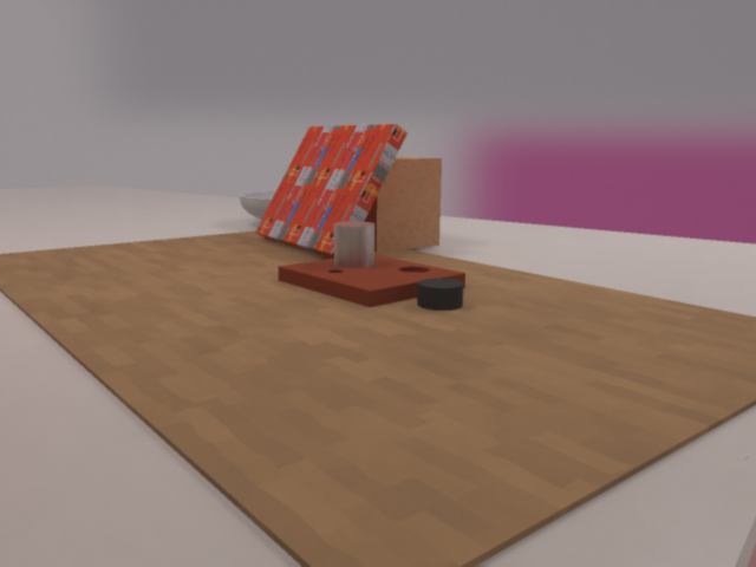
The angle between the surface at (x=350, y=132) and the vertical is 31 deg.
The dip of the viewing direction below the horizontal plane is 12 deg.
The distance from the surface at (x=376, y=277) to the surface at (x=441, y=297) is 6 cm.
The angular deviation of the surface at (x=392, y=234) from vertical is 0 deg.
